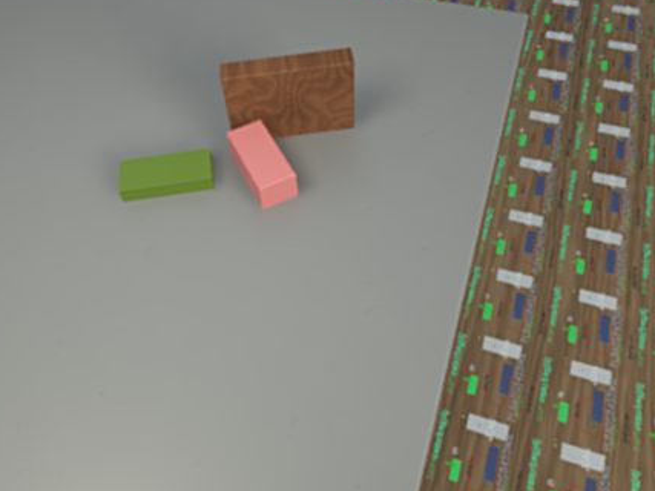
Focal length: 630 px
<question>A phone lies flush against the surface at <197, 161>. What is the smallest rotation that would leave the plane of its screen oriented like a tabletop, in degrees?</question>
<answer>Approx. 0°.</answer>
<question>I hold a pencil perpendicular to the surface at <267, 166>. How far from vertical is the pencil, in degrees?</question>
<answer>Approx. 0°.</answer>
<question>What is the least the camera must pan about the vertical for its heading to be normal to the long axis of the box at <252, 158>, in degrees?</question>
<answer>Approx. 63°.</answer>
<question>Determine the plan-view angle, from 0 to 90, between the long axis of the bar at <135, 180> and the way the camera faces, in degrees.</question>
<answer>Approx. 83°.</answer>
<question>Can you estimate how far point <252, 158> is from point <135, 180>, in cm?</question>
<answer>Approx. 10 cm.</answer>
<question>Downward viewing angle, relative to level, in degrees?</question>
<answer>Approx. 57°.</answer>
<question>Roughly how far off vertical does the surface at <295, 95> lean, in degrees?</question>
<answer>Approx. 0°.</answer>
